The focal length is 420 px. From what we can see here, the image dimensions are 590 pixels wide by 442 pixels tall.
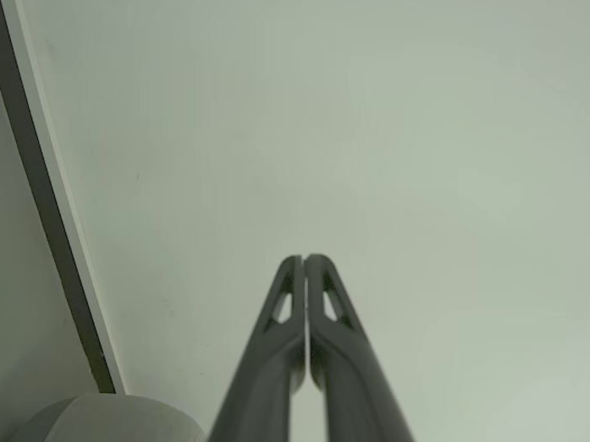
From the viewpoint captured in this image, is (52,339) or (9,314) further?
(52,339)

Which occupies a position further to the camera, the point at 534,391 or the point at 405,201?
the point at 534,391

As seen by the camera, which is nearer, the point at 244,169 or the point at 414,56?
the point at 414,56

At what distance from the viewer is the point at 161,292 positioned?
2.704 feet

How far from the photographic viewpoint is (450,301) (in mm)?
798

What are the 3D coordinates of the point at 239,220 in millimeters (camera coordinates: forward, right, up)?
(738, -97, 1)

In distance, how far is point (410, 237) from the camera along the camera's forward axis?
2.418ft

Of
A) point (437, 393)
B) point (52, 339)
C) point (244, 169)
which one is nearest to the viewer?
point (244, 169)

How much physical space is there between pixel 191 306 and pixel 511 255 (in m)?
0.619

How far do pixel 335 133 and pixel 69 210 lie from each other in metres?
0.487

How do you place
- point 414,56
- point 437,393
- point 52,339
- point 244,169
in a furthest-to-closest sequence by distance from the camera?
point 437,393 > point 52,339 > point 244,169 > point 414,56

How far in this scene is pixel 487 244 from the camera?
0.735 meters

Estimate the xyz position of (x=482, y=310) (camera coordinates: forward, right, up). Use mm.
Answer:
(803, 368, -177)

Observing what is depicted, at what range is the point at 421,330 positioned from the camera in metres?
0.835

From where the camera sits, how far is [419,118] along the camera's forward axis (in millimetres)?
641

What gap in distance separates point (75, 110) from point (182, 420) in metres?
0.538

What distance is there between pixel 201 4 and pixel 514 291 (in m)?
0.728

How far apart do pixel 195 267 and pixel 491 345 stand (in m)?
0.624

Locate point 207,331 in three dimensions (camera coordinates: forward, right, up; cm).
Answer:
(86.7, -18.4, -23.5)

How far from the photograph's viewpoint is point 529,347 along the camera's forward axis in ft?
2.762

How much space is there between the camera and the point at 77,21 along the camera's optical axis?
59.9cm

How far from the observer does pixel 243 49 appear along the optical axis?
0.608m

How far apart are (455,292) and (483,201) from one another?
19.4cm
